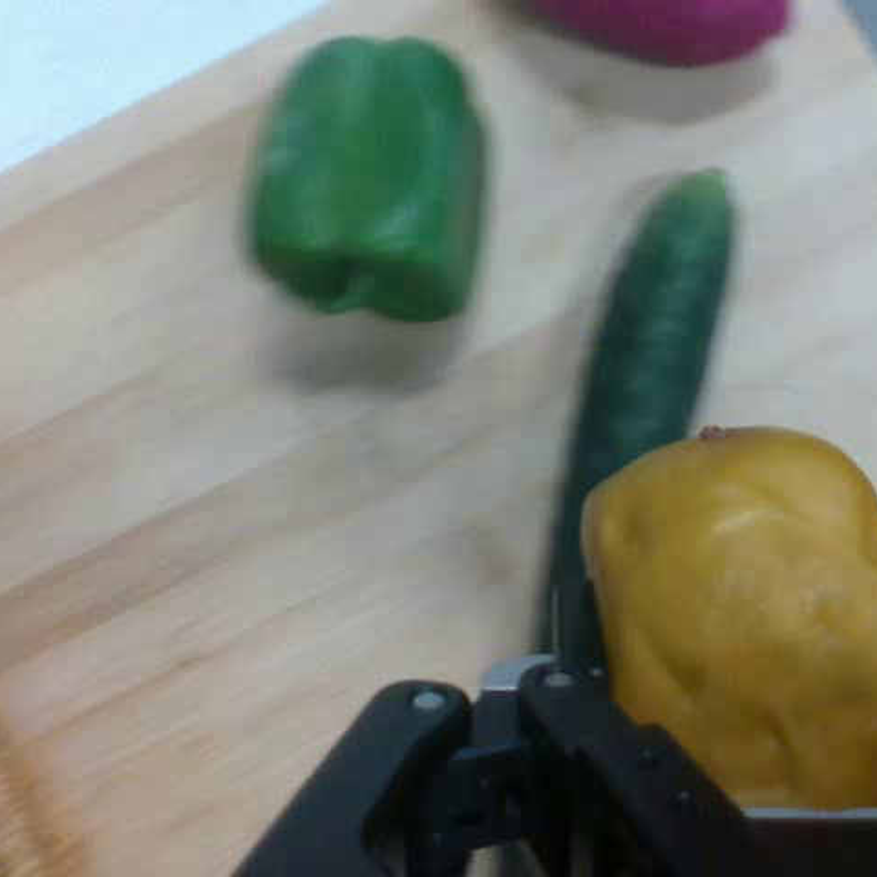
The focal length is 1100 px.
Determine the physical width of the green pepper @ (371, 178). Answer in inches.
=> 2.9 in.
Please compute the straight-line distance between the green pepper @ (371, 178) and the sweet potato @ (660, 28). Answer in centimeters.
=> 11.5 cm.
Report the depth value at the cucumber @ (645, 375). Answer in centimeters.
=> 32.1 cm.
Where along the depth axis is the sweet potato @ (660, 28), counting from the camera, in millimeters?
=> 363 mm.
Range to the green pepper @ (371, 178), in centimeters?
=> 31.9 cm.
